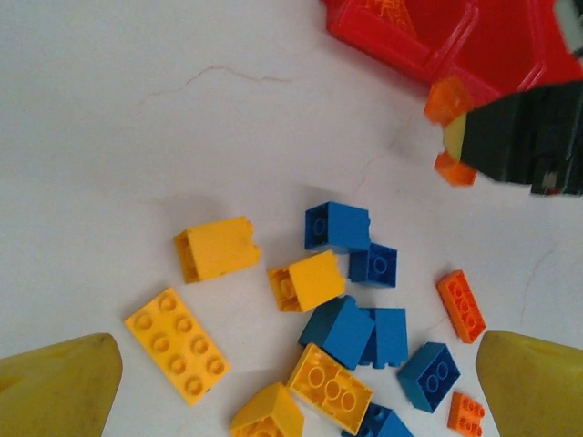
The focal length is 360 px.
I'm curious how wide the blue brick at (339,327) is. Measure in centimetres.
4.3
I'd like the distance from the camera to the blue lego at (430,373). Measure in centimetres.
29.3
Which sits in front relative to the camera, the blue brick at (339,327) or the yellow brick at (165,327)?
yellow brick
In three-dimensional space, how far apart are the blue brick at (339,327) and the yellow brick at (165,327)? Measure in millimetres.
112
